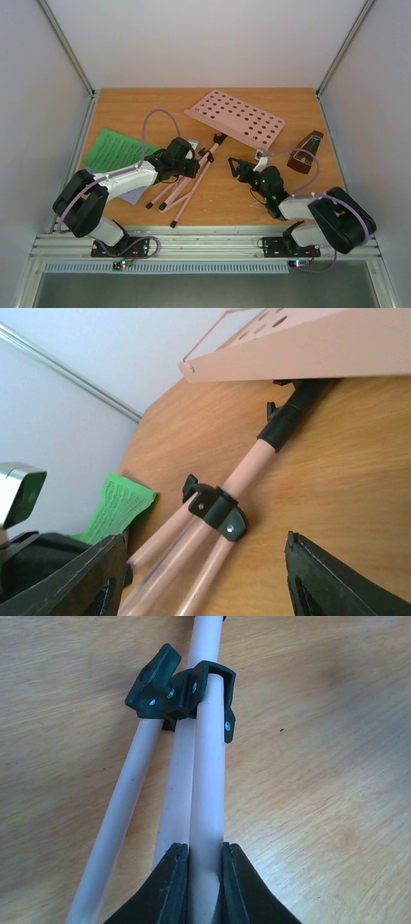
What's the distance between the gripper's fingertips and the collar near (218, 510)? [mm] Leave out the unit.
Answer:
117
